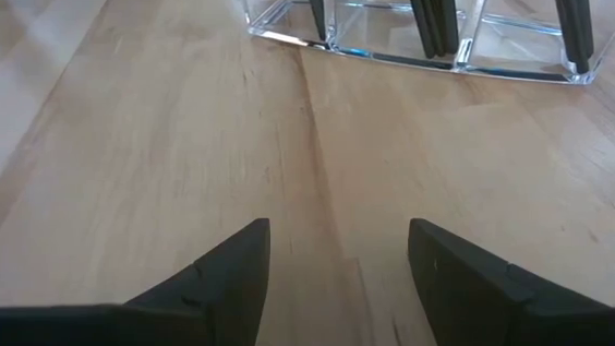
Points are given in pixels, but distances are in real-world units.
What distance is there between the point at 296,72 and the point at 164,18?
0.123 metres

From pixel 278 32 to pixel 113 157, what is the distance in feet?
0.404

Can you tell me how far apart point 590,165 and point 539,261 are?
52mm

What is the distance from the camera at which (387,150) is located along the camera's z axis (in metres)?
0.147

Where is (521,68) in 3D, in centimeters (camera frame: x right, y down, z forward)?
(10.8, -5.3, 17.7)

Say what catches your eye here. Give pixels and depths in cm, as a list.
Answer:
- container (421,40): 18.5 cm

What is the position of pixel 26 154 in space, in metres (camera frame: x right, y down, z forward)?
(-0.130, -0.009, 0.163)

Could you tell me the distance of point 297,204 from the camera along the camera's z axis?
132 millimetres

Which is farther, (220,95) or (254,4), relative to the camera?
(254,4)

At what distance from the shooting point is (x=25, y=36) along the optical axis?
0.804 feet

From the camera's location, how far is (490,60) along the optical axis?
0.601ft

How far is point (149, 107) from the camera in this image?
179mm

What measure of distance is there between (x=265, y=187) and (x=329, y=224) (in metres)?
0.030

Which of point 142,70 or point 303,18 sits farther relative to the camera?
point 303,18

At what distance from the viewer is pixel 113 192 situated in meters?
0.143

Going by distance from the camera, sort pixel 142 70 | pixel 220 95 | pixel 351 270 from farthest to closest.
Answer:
pixel 142 70 → pixel 220 95 → pixel 351 270

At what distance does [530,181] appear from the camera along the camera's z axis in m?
0.131

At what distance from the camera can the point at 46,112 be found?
0.183m
